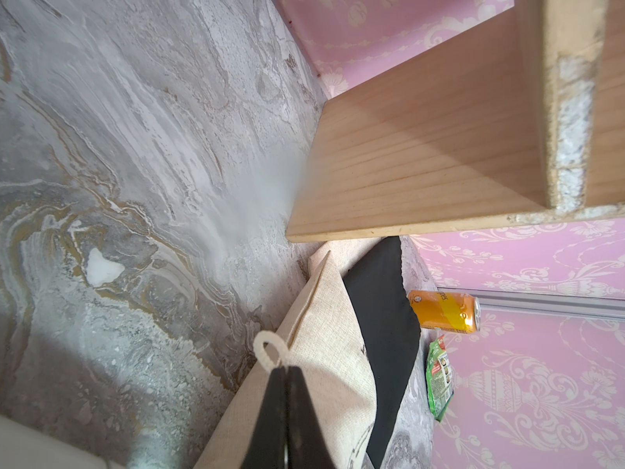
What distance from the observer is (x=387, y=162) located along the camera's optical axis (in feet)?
0.772

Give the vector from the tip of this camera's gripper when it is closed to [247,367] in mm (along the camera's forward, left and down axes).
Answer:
(134, 48, 61)

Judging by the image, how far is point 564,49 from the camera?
3.63 inches

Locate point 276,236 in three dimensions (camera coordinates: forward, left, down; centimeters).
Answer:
(27.0, 3.8, 0.2)

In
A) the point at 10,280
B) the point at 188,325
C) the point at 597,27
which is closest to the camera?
the point at 597,27

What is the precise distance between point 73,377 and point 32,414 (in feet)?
0.066

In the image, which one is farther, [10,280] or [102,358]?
[102,358]

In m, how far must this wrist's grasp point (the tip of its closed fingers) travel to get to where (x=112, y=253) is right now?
0.135

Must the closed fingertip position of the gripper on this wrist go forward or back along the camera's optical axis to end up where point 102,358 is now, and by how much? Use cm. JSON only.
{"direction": "forward", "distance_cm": 5.0}

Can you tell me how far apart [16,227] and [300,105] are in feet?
0.918

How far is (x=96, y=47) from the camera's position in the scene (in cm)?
15.2

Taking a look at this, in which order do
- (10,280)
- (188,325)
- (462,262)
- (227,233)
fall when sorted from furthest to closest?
(462,262), (227,233), (188,325), (10,280)

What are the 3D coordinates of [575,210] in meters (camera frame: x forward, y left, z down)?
(0.153, -0.138, -0.012)

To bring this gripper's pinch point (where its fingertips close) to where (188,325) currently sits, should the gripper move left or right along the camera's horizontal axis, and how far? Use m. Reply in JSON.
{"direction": "left", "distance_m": 0.083}

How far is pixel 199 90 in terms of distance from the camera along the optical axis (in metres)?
0.210

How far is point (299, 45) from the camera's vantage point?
1.088ft

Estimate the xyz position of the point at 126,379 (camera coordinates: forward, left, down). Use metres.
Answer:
(0.155, 0.117, 0.085)

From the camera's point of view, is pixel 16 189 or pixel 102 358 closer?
pixel 16 189

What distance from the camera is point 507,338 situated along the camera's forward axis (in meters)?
0.703

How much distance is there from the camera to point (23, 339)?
0.392 ft

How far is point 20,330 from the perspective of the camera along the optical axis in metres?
0.119

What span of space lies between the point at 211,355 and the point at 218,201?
11.7 cm

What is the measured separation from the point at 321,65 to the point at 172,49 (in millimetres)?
235

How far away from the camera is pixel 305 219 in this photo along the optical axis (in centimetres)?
27.2

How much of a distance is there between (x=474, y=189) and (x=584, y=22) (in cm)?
10.1

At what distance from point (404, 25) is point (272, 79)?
0.556 ft
